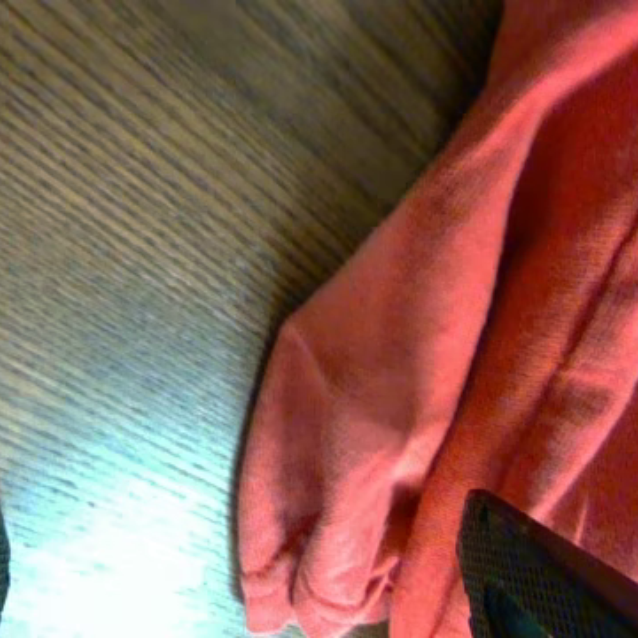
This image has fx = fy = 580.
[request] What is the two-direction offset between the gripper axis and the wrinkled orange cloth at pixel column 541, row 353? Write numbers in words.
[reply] right fifty millimetres, up twenty-six millimetres
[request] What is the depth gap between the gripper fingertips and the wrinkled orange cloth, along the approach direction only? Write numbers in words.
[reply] eleven millimetres
